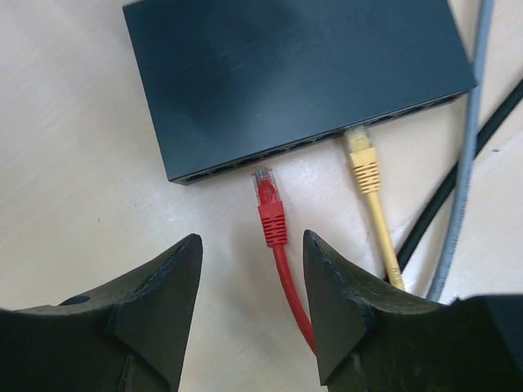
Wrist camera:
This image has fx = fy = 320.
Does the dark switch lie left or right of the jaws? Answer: Right
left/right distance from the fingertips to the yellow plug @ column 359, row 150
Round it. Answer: 2 inches to the right
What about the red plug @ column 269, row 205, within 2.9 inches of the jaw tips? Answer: Yes
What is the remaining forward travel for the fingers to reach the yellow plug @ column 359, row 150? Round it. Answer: 2 inches
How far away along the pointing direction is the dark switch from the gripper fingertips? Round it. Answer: 3 inches
